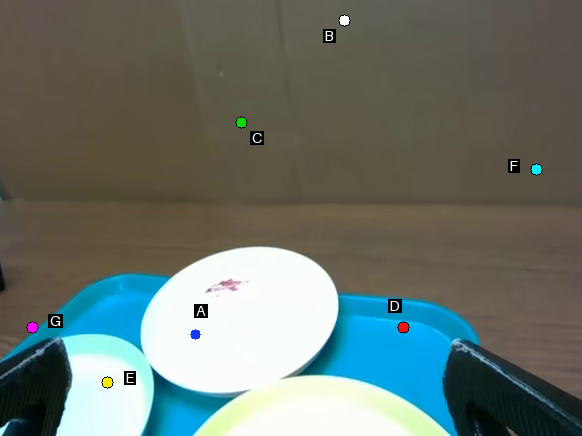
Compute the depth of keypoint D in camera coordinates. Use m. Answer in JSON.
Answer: {"answer_m": 0.369}
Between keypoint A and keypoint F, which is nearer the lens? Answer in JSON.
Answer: {"answer": "keypoint A"}
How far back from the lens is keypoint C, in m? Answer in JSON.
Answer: {"answer_m": 0.619}
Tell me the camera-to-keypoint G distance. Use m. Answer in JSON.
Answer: {"answer_m": 0.416}
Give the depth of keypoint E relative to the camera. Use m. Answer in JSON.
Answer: {"answer_m": 0.329}
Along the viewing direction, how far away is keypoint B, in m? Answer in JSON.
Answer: {"answer_m": 0.517}
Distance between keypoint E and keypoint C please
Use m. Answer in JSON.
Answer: {"answer_m": 0.421}
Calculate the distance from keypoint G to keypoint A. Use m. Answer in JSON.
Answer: {"answer_m": 0.204}
